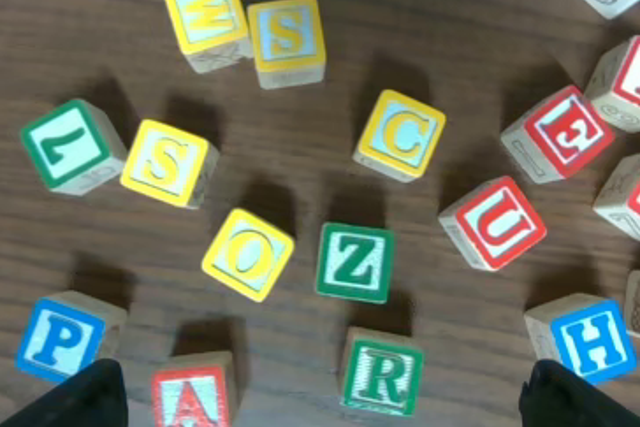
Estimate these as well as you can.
how wide would u say the yellow cube at <252, 246> is
(A) 1.6 centimeters (B) 3.0 centimeters (C) 0.8 centimeters (D) 5.5 centimeters
(B) 3.0 centimeters
How far are the blue-lettered cube at <76, 325> and the yellow cube at <252, 246> from each other?
(A) 7.8 centimeters (B) 11.3 centimeters (C) 5.4 centimeters
(A) 7.8 centimeters
